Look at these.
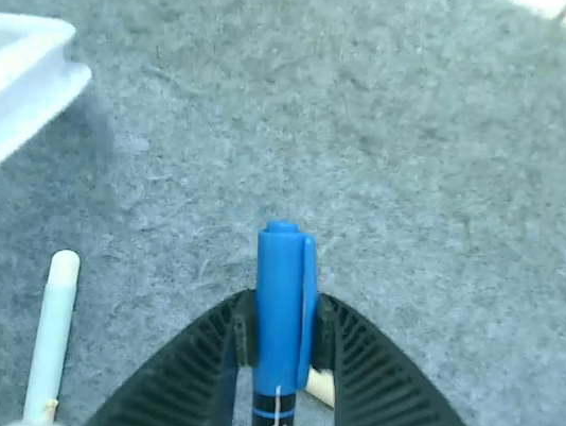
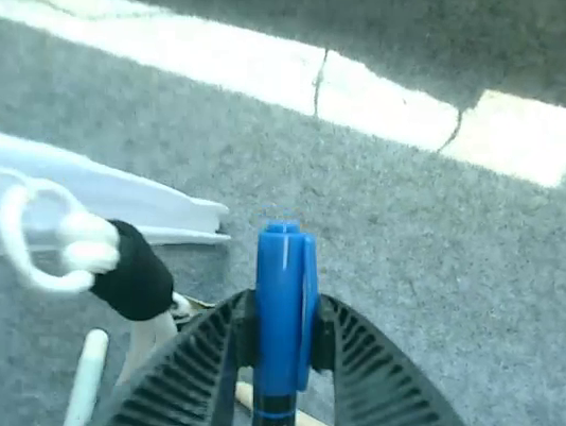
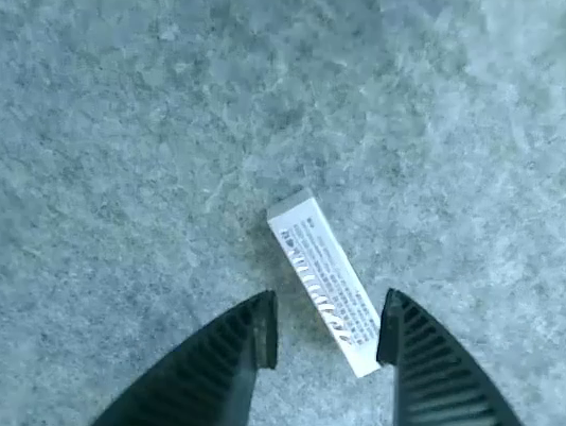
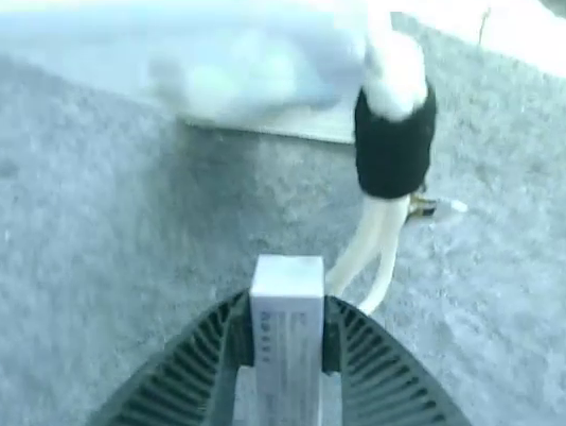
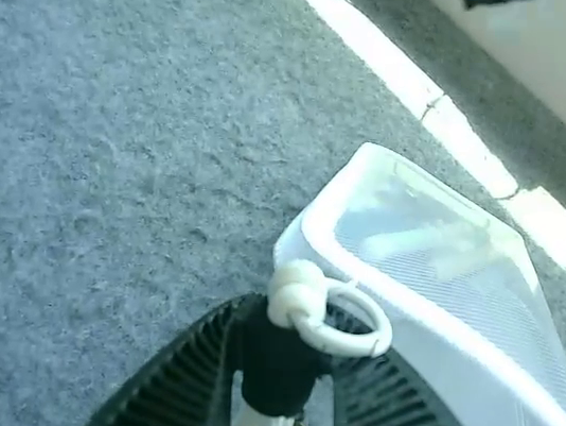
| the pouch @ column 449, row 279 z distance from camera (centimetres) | 27.2 |
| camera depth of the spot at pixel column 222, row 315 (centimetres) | 11.3 |
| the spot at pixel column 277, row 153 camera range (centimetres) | 30.5 |
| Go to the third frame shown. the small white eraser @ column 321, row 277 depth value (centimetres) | 14.2 |
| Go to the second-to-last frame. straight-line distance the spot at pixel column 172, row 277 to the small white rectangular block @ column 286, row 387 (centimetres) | 13.9 |
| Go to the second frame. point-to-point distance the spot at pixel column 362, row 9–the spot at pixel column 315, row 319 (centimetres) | 28.9 |
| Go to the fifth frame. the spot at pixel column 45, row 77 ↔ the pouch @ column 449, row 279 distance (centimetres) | 25.6 |
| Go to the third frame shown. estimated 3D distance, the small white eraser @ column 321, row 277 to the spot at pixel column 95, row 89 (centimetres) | 8.7 |
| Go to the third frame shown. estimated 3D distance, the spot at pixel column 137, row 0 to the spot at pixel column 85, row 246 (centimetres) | 7.6 |
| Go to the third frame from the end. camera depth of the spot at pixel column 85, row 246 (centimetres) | 15.8 |
